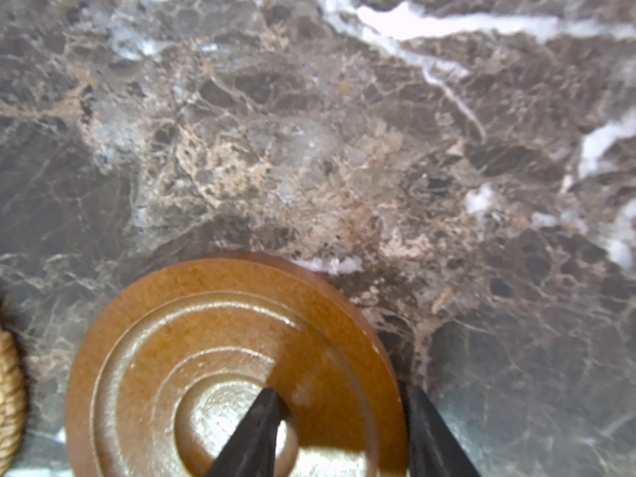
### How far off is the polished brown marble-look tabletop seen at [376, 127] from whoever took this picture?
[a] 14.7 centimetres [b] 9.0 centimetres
[b] 9.0 centimetres

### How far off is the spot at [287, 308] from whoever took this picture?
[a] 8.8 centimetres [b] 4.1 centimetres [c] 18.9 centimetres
[a] 8.8 centimetres

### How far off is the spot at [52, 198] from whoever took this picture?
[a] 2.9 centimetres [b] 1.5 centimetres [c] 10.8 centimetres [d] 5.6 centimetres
[c] 10.8 centimetres

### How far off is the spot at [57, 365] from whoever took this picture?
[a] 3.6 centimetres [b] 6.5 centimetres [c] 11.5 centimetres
[c] 11.5 centimetres

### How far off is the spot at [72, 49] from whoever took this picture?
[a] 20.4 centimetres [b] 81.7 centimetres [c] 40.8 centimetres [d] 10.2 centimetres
[d] 10.2 centimetres

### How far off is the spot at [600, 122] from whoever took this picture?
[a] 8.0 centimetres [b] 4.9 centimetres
[a] 8.0 centimetres

